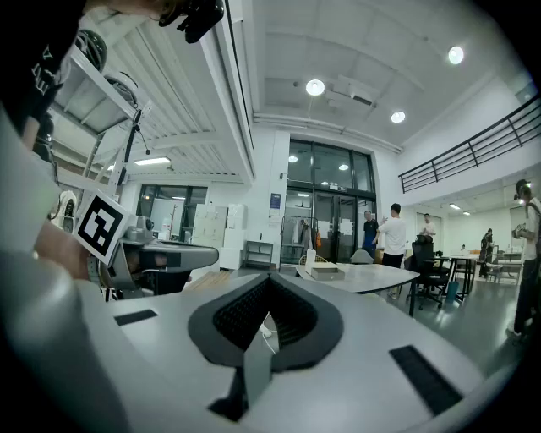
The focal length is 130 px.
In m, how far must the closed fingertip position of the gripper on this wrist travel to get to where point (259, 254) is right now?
3.317

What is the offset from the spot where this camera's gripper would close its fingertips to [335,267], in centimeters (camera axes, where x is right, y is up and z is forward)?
(53.8, -40.2, 86.0)

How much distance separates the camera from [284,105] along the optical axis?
3.803 m

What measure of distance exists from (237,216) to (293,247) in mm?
1792

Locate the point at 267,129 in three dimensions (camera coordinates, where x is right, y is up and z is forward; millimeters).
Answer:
(-146, 2819, 3879)

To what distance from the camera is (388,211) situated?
3.543 meters

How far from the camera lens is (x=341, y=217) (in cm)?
384.3

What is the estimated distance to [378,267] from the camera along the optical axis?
1150mm

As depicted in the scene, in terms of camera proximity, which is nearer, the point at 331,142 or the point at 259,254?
the point at 259,254

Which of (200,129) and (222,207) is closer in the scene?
(200,129)

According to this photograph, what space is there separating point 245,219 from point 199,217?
3.990ft

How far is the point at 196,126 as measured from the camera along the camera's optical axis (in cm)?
167.6

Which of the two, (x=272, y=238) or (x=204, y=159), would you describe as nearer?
(x=204, y=159)

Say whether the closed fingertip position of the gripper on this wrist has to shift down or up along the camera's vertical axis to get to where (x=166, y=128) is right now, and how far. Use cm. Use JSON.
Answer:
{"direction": "up", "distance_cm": 153.2}

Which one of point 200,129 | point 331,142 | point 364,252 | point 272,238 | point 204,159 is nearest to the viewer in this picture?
point 200,129

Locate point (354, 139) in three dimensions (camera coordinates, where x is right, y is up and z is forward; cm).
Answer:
(304.0, 270.2, 386.0)

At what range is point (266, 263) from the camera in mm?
3178

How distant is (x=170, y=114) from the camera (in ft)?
4.408

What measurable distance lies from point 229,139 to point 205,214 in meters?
2.055

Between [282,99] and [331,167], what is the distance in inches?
116.89

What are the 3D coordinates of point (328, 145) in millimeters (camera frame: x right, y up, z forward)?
(2101, 2544, 4220)

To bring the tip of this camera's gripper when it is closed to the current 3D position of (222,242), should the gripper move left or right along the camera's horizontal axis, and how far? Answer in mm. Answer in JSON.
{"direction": "left", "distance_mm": 1191}

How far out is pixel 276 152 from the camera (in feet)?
12.404

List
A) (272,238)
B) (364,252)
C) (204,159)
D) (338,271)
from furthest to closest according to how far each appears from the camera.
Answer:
(272,238) > (204,159) > (364,252) > (338,271)

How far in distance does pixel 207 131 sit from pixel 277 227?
2699 mm

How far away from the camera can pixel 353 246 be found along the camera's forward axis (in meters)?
3.741

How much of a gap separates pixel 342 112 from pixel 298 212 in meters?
4.019
